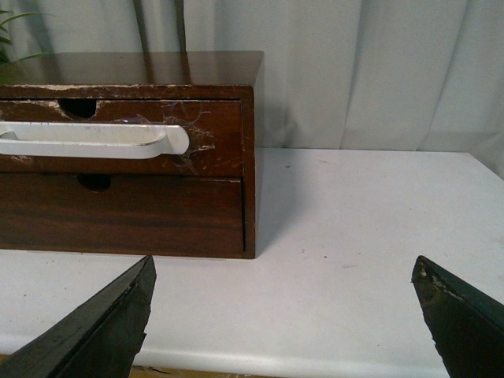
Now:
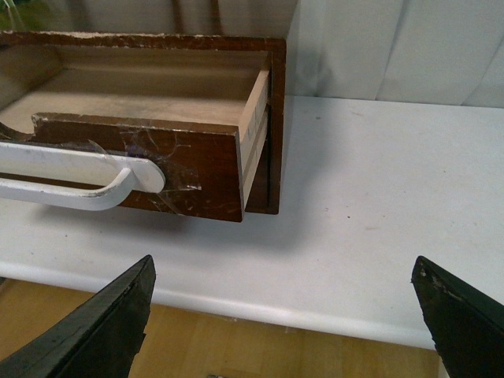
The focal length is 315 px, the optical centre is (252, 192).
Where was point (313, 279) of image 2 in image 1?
[295, 322]
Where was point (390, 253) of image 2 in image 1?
[370, 289]
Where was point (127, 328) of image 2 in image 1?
on the gripper
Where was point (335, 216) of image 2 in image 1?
[312, 256]
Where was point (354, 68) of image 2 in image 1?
[317, 120]
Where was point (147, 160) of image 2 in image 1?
moved
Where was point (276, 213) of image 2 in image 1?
[253, 257]
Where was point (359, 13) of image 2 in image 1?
[317, 73]
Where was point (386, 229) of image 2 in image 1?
[363, 266]
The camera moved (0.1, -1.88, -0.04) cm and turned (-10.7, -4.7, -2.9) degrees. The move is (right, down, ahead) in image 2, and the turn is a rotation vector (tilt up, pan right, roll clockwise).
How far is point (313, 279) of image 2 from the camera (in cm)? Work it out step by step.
Match in image 1: (295, 322)
Lens distortion: small
With the camera's turn undone = (295, 322) rotated by (10.7, 4.7, 2.9) degrees = (314, 261)
Parallax in y = 261 - 279 = -18 px
Pixels from centre = 261 - 192 = 69 px
Depth = (focal length * move down - pixels from centre * move ahead) / parallax = (315 * (-1.88) - 69 * (-0.04)) / (-18) = (-592.2 - (-2.76)) / (-18) = -589.44 / (-18) = 32.7 cm
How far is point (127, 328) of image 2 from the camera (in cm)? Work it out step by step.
Match in image 1: it moves with the camera, so can't triangulate
Depth ≈ 8.2 cm
